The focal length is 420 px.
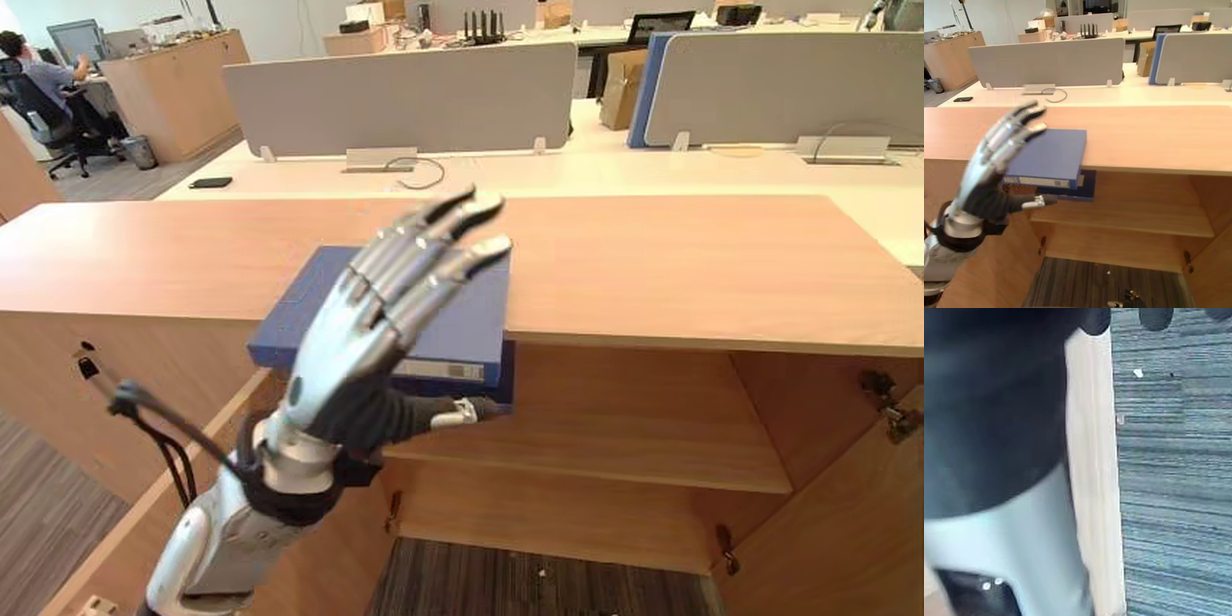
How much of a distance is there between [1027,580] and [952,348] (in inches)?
1.42

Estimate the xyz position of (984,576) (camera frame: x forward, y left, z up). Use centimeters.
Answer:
(6.3, 1.3, -1.6)

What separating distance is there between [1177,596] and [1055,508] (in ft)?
2.329

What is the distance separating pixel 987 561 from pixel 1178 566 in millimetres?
685

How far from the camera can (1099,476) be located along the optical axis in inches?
27.17

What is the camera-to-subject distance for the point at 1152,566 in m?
0.731

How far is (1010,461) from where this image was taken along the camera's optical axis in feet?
0.185

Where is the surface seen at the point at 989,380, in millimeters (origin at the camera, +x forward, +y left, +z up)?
(50, 10, 10)

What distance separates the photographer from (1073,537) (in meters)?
0.069

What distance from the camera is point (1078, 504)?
716mm

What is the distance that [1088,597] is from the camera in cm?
7.8

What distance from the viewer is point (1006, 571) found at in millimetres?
63

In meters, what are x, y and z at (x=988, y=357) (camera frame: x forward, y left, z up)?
(0.048, 0.010, 0.012)

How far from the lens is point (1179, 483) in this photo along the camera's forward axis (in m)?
0.666

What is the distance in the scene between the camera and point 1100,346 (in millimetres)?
654

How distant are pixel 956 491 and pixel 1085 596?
0.106ft
